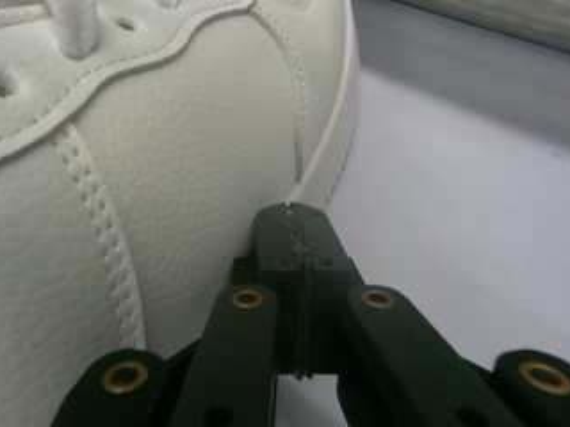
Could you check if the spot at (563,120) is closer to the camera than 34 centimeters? Yes.
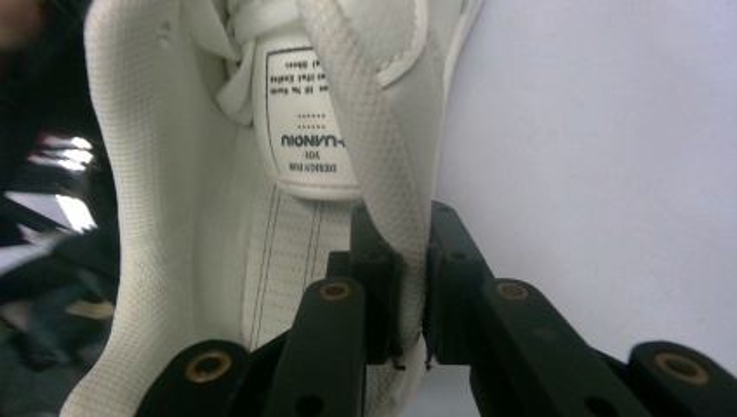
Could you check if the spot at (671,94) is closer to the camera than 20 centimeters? Yes.
